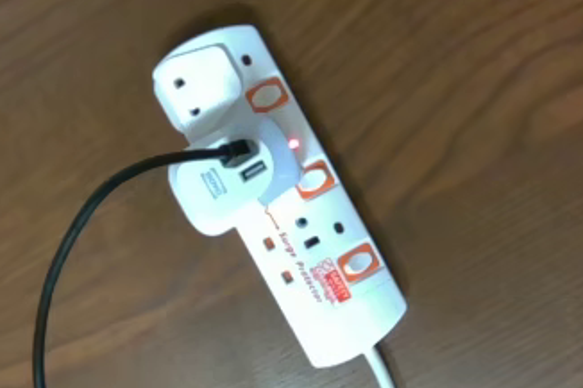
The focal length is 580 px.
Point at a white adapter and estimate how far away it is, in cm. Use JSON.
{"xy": [226, 95], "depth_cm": 32.8}
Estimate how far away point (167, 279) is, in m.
0.386
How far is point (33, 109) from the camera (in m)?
0.389
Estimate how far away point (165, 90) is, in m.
0.336
